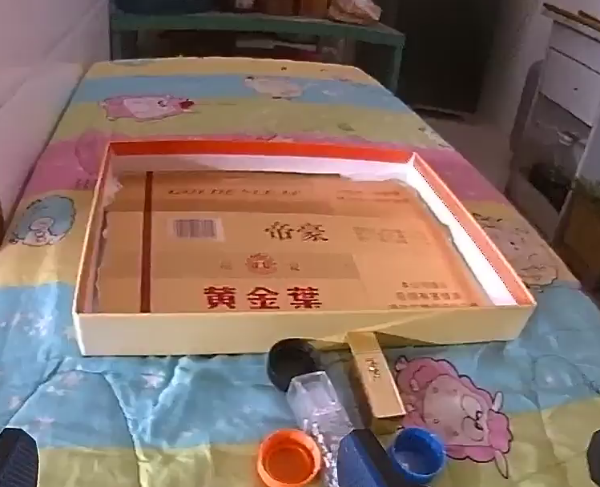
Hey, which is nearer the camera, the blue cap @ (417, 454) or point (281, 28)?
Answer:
That would be the blue cap @ (417, 454).
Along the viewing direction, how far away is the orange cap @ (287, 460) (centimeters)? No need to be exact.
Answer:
Estimated at 23 cm.
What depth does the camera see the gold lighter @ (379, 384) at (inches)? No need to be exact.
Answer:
Maybe 10 in.
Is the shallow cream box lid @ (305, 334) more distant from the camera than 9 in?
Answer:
yes
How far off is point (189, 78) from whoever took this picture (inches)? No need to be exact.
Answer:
It's 28 in away.
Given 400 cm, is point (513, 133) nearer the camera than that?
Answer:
yes
